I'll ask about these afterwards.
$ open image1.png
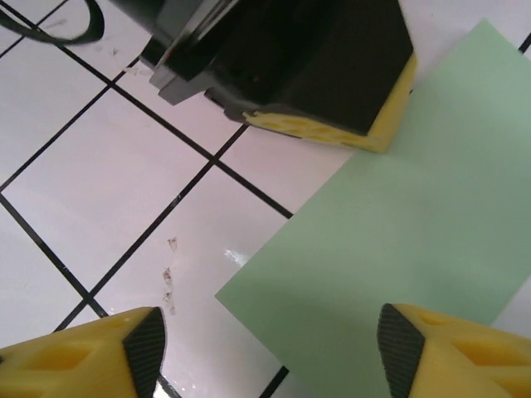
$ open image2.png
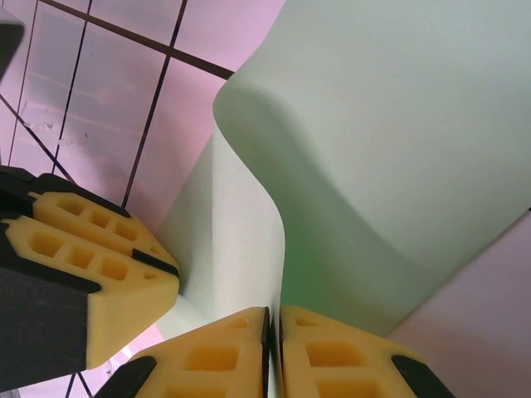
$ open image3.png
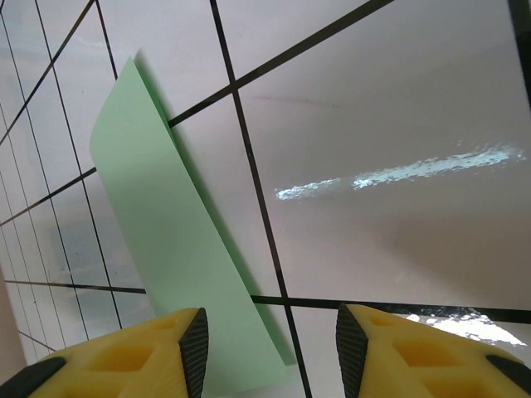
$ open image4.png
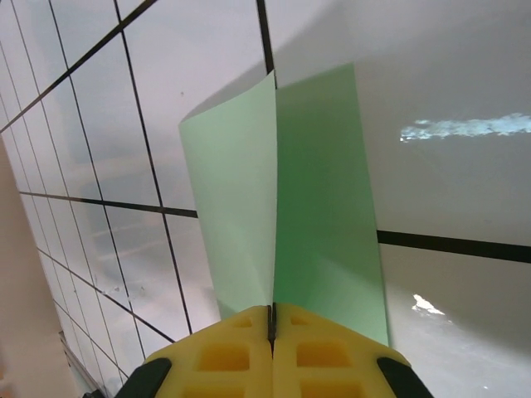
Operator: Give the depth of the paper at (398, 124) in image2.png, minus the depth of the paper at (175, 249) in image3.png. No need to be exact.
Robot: -4 inches.
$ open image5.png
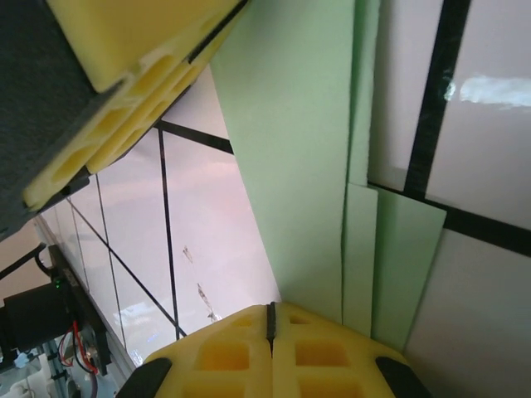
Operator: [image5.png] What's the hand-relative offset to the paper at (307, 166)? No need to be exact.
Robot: 0 inches right; 2 inches up; 0 inches forward.
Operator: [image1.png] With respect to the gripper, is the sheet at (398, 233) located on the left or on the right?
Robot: Right.
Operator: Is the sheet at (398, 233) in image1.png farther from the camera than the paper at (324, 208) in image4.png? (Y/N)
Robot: Y.
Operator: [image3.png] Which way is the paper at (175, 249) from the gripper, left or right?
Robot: Left.
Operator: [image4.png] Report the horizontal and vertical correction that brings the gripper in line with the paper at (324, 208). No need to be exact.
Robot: 1 inch right; 1 inch up.
